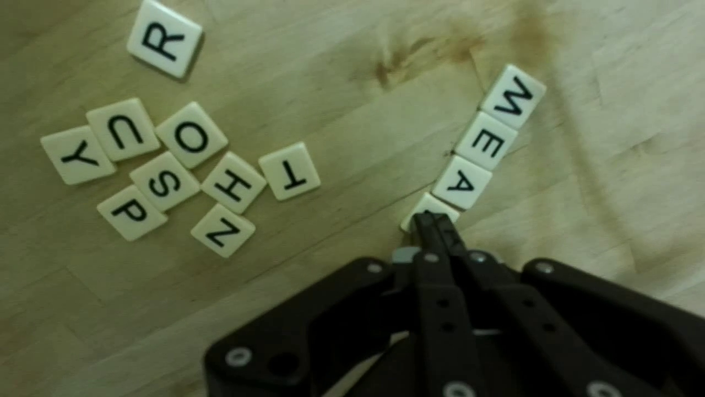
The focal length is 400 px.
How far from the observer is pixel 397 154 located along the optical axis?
161mm

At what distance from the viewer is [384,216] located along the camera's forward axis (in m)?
0.172

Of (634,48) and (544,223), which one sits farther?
(544,223)

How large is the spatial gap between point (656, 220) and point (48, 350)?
0.284 meters

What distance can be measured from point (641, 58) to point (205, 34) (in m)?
0.161

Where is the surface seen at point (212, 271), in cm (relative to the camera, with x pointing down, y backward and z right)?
(3.1, -17.4, -6.2)

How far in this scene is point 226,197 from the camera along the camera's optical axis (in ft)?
0.513

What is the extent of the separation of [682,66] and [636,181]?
4.8cm

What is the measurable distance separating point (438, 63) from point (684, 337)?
0.354 ft

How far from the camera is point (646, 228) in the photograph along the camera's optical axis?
0.190m

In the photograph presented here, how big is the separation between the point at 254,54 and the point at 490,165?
0.331 ft

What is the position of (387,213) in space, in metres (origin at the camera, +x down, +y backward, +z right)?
(0.006, -0.171, 0.013)

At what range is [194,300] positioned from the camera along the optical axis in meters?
0.179

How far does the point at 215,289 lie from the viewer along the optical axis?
7.01 inches

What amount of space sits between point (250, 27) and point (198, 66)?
0.074ft

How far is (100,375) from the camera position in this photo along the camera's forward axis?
192mm

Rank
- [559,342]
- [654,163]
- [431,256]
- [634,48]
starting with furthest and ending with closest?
[654,163]
[634,48]
[431,256]
[559,342]

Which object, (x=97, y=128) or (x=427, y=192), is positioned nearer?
(x=97, y=128)

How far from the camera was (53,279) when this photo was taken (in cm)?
16.8

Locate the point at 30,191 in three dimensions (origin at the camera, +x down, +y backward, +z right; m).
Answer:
(-0.003, -0.152, -0.122)

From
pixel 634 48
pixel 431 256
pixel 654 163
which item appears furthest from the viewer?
pixel 654 163

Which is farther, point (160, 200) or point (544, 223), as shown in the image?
point (544, 223)

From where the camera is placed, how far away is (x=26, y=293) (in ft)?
0.556
